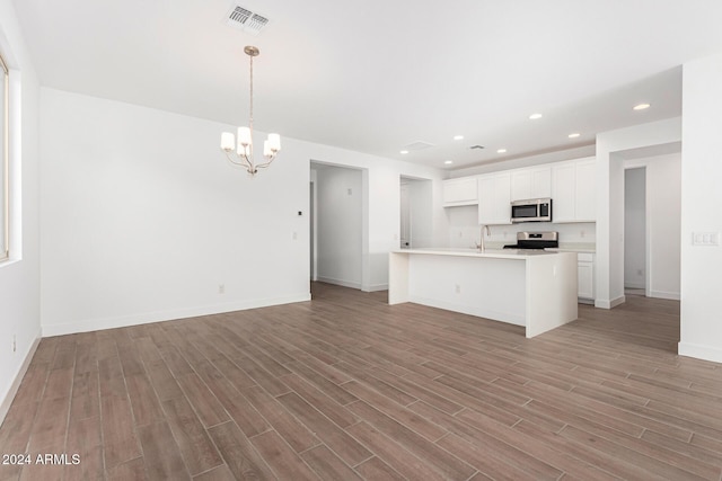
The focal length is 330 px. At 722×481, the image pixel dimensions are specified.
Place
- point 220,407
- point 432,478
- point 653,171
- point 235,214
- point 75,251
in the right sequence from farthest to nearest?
point 653,171 > point 235,214 > point 75,251 > point 220,407 > point 432,478

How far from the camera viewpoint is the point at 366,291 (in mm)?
6543

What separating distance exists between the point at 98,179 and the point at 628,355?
5830 mm

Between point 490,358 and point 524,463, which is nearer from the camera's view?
point 524,463

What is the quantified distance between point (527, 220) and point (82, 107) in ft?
22.2

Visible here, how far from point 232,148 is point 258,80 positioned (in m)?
0.78

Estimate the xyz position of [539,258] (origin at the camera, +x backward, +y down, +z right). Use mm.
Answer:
(-3668, 200, 1982)

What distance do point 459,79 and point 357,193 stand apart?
3818 mm

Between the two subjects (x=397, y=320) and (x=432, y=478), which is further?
(x=397, y=320)

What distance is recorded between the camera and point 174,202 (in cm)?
432

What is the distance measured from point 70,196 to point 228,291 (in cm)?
210

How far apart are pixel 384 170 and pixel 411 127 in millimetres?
1941

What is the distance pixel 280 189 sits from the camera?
5.27m

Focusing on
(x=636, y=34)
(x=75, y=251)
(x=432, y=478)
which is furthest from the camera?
(x=75, y=251)

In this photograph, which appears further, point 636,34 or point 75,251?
point 75,251

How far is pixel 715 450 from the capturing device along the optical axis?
1682 millimetres

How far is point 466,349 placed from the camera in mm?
3166

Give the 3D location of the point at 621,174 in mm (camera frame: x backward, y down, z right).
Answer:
(-5426, -1092, 4265)

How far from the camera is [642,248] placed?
6.79 m

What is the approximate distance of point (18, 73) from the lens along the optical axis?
2574 mm

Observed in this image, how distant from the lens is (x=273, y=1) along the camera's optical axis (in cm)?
223

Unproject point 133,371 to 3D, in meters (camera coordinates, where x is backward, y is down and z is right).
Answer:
(-2.68, 1.06, -1.84)

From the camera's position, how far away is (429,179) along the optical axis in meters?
7.63
